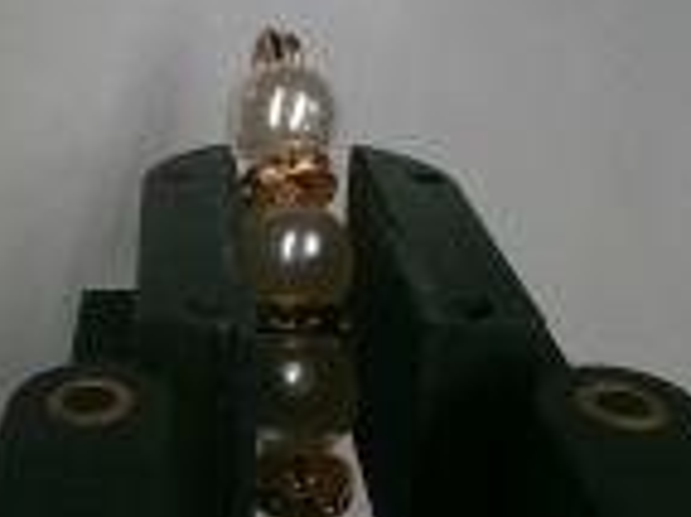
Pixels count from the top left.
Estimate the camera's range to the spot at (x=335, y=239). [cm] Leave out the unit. 9.3
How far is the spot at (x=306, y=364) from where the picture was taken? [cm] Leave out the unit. 9.0
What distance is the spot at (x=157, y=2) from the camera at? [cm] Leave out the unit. 13.9
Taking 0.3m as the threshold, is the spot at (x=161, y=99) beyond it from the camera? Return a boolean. false
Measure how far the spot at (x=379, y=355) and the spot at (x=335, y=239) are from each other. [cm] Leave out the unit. 1.3
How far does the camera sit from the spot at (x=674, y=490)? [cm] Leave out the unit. 6.6
